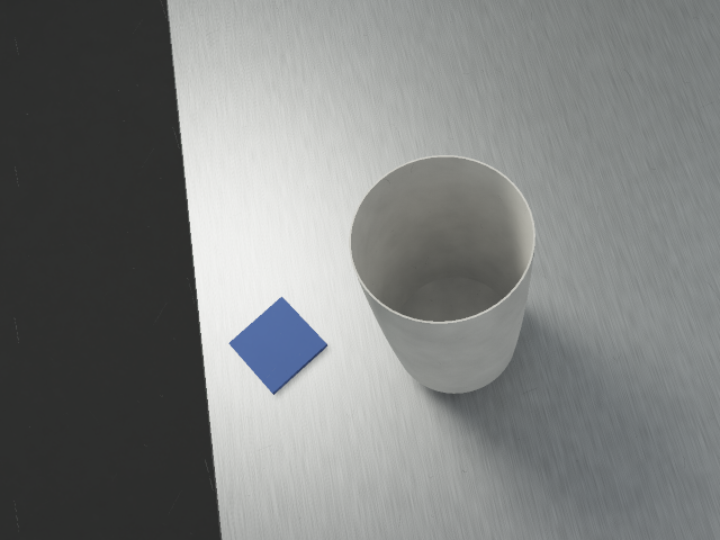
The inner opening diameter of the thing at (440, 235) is 125 millimeters.
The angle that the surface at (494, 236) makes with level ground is 88°.
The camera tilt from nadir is 25°.
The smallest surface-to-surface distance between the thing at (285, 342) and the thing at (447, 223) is 62 millimeters.
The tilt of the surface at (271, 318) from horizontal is 0°.
